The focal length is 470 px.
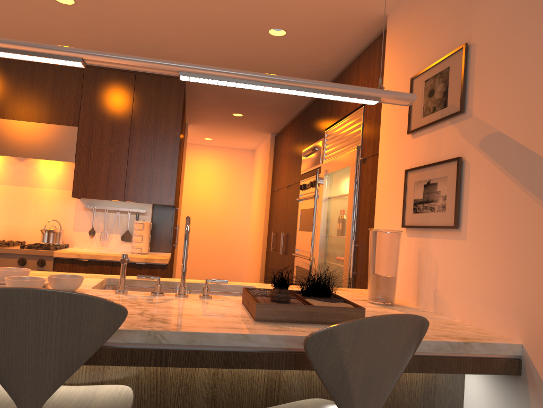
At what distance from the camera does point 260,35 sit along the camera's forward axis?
335 centimetres

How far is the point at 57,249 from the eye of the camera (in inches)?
157

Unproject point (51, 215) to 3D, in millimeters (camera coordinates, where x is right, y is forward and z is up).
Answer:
(-2048, 4371, -106)

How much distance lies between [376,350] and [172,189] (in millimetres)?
3412

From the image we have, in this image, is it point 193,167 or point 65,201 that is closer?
point 65,201

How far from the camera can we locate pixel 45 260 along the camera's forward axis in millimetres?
3735

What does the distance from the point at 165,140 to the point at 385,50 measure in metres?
2.17

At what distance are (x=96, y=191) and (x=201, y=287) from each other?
2.12m

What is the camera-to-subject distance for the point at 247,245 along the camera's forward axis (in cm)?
817

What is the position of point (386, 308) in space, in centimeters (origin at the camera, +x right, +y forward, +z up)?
(51, 207, -46)

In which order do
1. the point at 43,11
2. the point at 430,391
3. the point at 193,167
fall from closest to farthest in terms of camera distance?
the point at 430,391
the point at 43,11
the point at 193,167

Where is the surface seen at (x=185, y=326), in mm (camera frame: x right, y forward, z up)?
(-256, 1406, -367)

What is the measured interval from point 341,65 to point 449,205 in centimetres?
215

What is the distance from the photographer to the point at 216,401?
165cm

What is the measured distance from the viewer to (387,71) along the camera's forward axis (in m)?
2.83

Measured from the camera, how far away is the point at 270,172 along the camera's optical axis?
22.1ft

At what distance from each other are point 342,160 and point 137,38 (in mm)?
1817

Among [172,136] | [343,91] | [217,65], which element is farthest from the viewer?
[172,136]

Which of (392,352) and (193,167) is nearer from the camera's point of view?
(392,352)

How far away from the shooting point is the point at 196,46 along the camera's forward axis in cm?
365

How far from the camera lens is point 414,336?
118 centimetres

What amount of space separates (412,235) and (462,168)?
1.63ft

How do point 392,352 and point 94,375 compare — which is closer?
point 392,352
